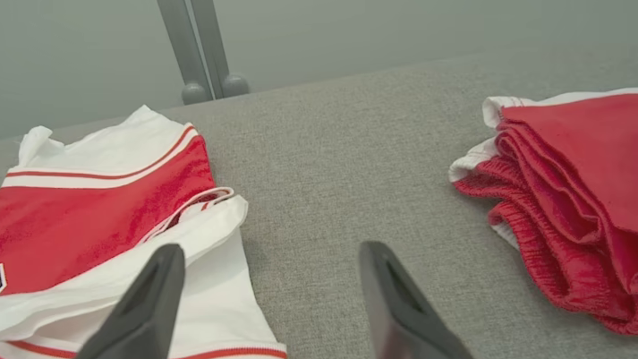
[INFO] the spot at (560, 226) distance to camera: 0.22 m
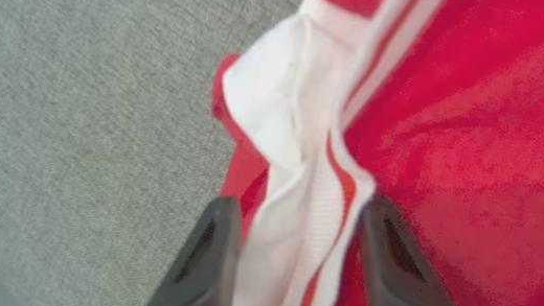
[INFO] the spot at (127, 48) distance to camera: 0.16 m
